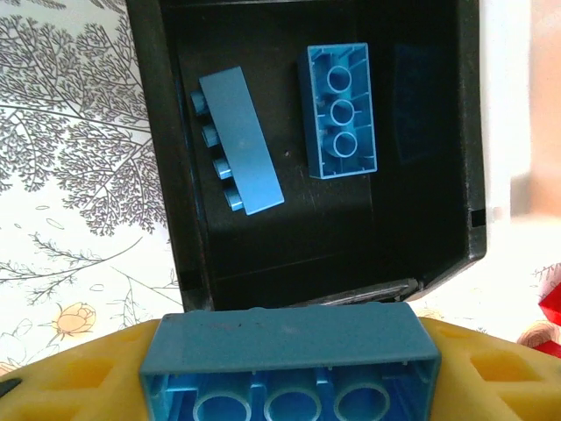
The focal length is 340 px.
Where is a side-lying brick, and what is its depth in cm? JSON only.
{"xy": [238, 139], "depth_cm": 15.2}
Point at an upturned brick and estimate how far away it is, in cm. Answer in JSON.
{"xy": [339, 112], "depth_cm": 17.5}
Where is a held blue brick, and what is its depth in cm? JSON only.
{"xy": [290, 337], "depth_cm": 7.6}
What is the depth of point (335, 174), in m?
0.177
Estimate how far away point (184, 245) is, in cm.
11.0
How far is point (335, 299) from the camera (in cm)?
16.5
